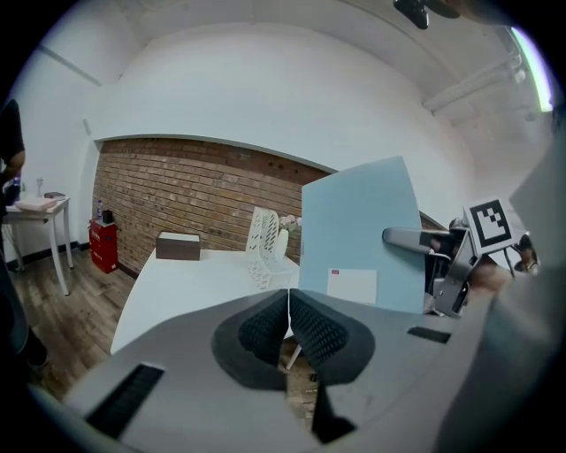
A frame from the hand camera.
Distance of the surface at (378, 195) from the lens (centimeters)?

20.6 centimeters

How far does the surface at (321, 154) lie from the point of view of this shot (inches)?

31.2 inches

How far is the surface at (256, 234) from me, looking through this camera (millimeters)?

562 millimeters

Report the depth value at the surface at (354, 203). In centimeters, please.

23.4 centimeters

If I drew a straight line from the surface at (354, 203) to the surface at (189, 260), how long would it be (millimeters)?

670 millimeters

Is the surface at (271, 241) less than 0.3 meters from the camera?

no

